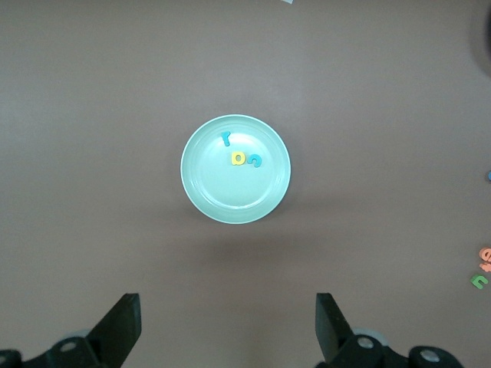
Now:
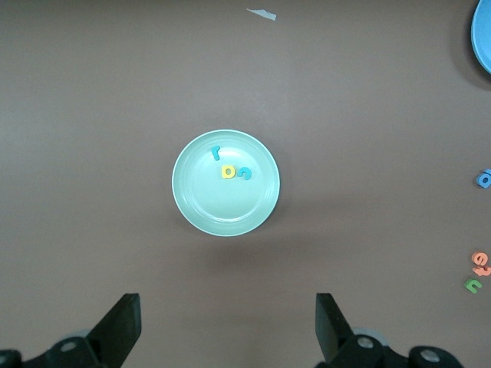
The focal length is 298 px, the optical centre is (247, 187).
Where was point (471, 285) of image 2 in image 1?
[477, 281]
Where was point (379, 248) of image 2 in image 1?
[387, 241]
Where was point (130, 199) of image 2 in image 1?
[137, 183]
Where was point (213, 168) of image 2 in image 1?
[223, 154]
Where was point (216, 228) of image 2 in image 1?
[224, 215]
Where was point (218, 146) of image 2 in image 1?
[228, 132]
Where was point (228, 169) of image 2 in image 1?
[238, 156]
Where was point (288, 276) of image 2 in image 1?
[294, 266]
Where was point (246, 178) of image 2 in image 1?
[256, 165]
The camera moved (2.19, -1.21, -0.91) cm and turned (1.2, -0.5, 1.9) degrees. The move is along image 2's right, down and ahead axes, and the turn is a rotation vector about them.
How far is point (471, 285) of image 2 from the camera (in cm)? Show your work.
Match in image 1: (477, 281)
Lens distortion: small
Without the rotation = (477, 281) rotated by (-1.2, 0.5, -1.9) degrees = (486, 281)
Shift in x = 486 - 471 = 15 px
Pixels from centre = 486 - 247 = 239 px
Depth = (focal length × move right - pixels from centre × move ahead) / shift = (298 × 2.19 - 239 × (-0.91)) / 15 = (652.62 - (-217.49)) / 15 = 870.11 / 15 = 58.0 cm
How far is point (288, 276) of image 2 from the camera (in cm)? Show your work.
Match in image 1: (294, 266)
Lens distortion: small
Without the rotation = (294, 266) rotated by (-1.2, 0.5, -1.9) degrees = (300, 271)
Shift in x = 300 - 288 = 12 px
Pixels from centre = 300 - 247 = 53 px
Depth = (focal length × move right - pixels from centre × move ahead) / shift = (298 × 2.19 - 53 × (-0.91)) / 12 = (652.62 - (-48.23)) / 12 = 700.85 / 12 = 58.4 cm
